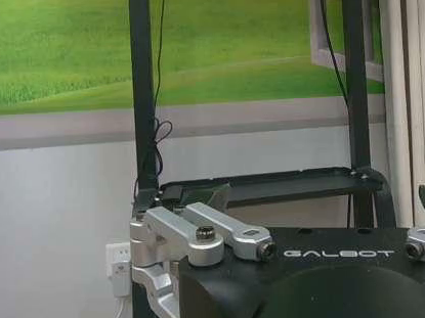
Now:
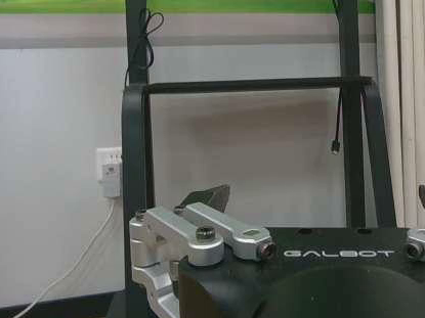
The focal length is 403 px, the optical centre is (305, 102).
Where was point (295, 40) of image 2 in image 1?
[304, 124]
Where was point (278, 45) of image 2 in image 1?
[287, 130]
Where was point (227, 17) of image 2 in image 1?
[236, 106]
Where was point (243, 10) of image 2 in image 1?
[251, 97]
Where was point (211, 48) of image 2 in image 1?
[220, 137]
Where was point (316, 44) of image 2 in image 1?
[326, 127]
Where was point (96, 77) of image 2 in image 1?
[106, 172]
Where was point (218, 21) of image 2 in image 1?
[227, 110]
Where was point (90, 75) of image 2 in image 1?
[100, 170]
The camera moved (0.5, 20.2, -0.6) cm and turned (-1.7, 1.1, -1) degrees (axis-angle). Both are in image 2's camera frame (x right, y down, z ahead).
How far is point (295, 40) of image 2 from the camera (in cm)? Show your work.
Match in image 1: (304, 124)
Lens distortion: small
Corrected for the turn = (304, 124) rotated by (1.7, -1.1, 1) degrees = (296, 112)
Shift in y = 112 − 40 = 72 px
Pixels from centre = 112 − 102 = 10 px
Depth = (focal length × move down − pixels from centre × move ahead) ÷ shift = (403 × 20.2 − 10 × (-0.6)) ÷ 72 = (8140.6 − (-6)) ÷ 72 = 8146.6 ÷ 72 = 113.1 cm
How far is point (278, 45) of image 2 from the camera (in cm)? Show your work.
Match in image 1: (287, 130)
Lens distortion: small
Corrected for the turn = (287, 130) rotated by (1.7, -1.1, 1) degrees = (279, 118)
Shift in y = 118 − 45 = 73 px
Pixels from centre = 118 − 102 = 16 px
Depth = (focal length × move down − pixels from centre × move ahead) ÷ shift = (403 × 20.2 − 16 × (-0.6)) ÷ 73 = (8140.6 − (-9.6)) ÷ 73 = 8150.2 ÷ 73 = 111.6 cm
